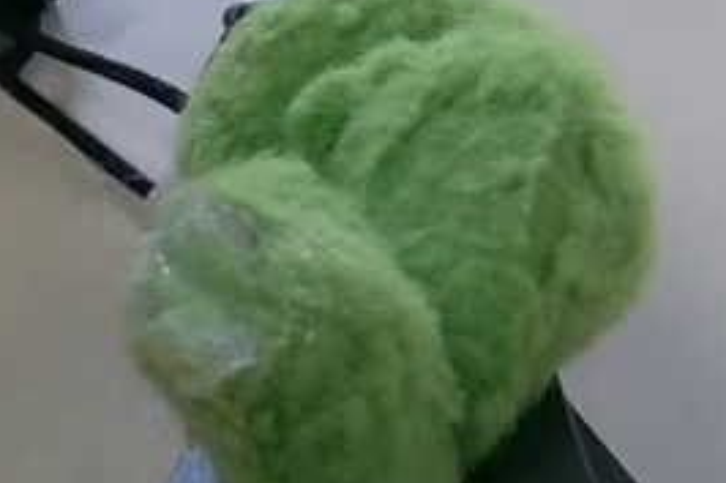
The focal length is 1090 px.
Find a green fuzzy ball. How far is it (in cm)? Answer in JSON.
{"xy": [402, 222], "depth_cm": 6.8}
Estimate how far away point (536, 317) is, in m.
0.067
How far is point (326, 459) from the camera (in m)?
0.062
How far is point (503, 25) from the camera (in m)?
0.074
